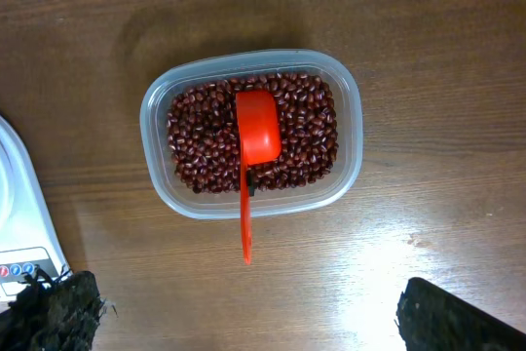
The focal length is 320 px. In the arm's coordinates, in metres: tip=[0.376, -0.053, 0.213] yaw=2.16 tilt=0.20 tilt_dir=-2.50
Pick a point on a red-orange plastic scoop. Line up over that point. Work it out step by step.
Red-orange plastic scoop: pixel (257, 116)
Going straight down, the gripper lands at: (256, 172)
Error right in the picture: about 0.000 m
Error up in the picture: about 0.045 m
Picture right, in the arm's axes = (cos(yaw), sin(yaw)) = (cos(2.16), sin(2.16)) = (-0.556, 0.831)
Picture up, in the arm's axes = (-sin(yaw), cos(yaw)) = (-0.831, -0.556)
Move = error right * picture right + error up * picture up = 0.000 * (-0.556, 0.831) + 0.045 * (-0.831, -0.556) = (-0.037, -0.025) m
Target = tip + move = (0.376, -0.053) + (-0.037, -0.025) = (0.339, -0.078) m
Length of the move = sqrt((-0.037)^2 + (-0.025)^2) = 0.045 m
Already lined up (within 0.02 m)? 0.045 >= 0.02, so no
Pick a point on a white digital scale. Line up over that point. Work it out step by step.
White digital scale: pixel (1, 243)
Going straight down, the gripper lands at: (256, 172)
Error right in the picture: about -0.257 m
Error up in the picture: about -0.083 m
Picture right, in the arm's axes = (cos(yaw), sin(yaw)) = (cos(2.16), sin(2.16)) = (-0.556, 0.831)
Picture up, in the arm's axes = (-sin(yaw), cos(yaw)) = (-0.831, -0.556)
Move = error right * picture right + error up * picture up = -0.257 * (-0.556, 0.831) + (-0.083) * (-0.831, -0.556) = (0.212, -0.167) m
Target = tip + move = (0.376, -0.053) + (0.212, -0.167) = (0.588, -0.220) m
Length of the move = sqrt(0.212^2 + (-0.167)^2) = 0.270 m
Already lined up (within 0.02 m)? 0.270 >= 0.02, so no
